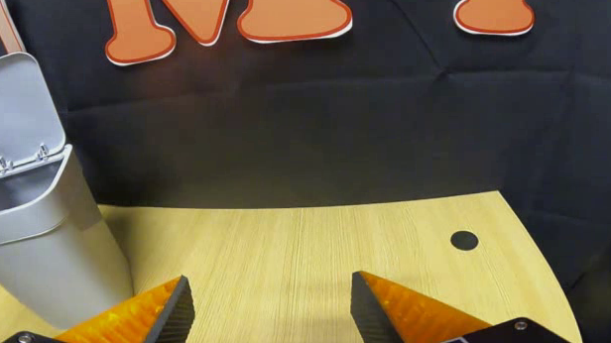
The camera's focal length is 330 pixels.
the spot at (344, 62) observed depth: 42.8 centimetres
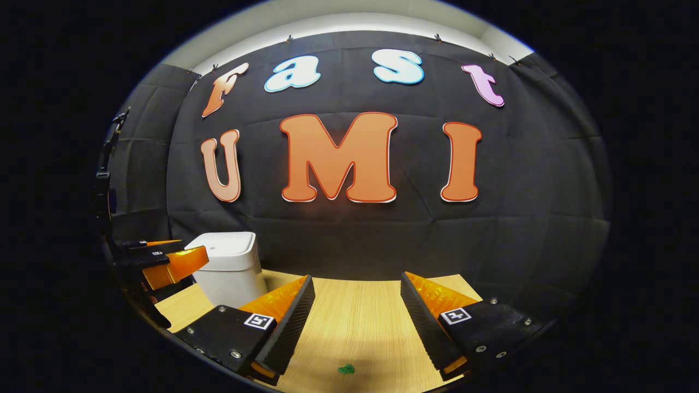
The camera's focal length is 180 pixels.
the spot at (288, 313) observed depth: 8.0 centimetres
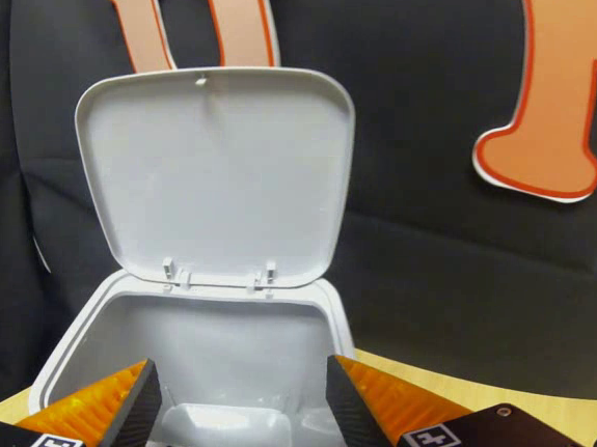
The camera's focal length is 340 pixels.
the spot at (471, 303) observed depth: 35.5 centimetres
